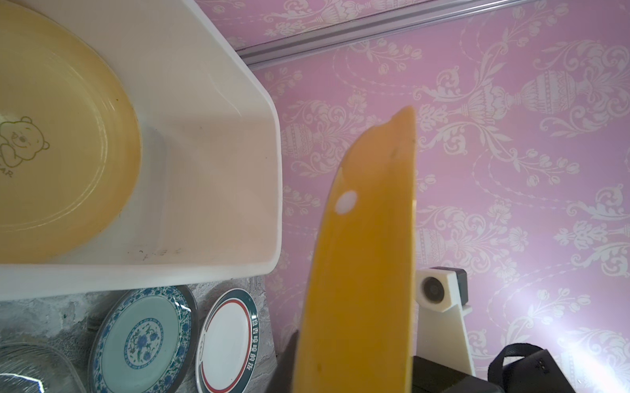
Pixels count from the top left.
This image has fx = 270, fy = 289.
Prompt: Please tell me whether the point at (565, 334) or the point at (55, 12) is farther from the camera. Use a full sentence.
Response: Of the point at (565, 334) and the point at (55, 12), the more remote from the camera is the point at (565, 334).

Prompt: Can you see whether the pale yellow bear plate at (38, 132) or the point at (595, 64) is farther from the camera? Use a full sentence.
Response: Comparing the pale yellow bear plate at (38, 132) with the point at (595, 64), the object at greater depth is the point at (595, 64).

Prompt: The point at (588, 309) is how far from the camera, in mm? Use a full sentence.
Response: The distance from the camera to the point at (588, 309) is 525 mm.

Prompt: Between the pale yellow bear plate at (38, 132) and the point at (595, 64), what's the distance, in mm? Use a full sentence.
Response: As the crow flies, the pale yellow bear plate at (38, 132) to the point at (595, 64) is 853 mm.

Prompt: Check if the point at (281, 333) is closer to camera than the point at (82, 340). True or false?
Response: False

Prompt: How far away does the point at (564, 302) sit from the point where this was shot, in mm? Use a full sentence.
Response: The point at (564, 302) lies at roughly 537 mm from the camera.

